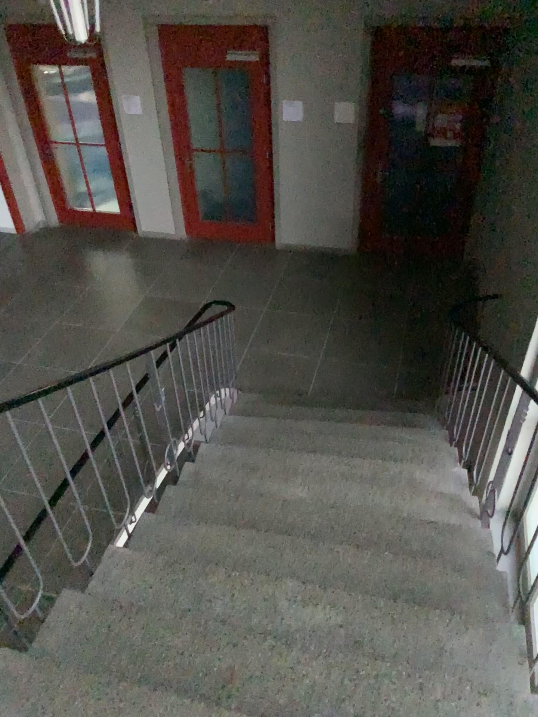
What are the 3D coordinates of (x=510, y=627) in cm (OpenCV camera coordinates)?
(89, 102, 219)

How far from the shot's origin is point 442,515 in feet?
9.75

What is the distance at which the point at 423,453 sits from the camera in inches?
149

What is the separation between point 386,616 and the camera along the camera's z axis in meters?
2.15

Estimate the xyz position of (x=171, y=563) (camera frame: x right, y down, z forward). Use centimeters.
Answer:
(-39, 86, 241)

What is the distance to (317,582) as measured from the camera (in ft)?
7.64

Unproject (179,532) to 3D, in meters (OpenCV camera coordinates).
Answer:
(-0.40, 0.81, 2.66)

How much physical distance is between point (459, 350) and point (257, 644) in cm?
287

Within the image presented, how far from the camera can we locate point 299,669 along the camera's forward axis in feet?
6.13

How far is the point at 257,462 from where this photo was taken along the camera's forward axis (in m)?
3.54

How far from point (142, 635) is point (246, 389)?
2.98m

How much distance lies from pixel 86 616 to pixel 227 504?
3.41 feet

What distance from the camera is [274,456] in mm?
3641

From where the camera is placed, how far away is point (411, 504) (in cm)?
308

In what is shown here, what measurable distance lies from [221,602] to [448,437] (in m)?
2.38

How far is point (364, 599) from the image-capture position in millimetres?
2240

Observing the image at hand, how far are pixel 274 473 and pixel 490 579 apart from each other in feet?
4.30
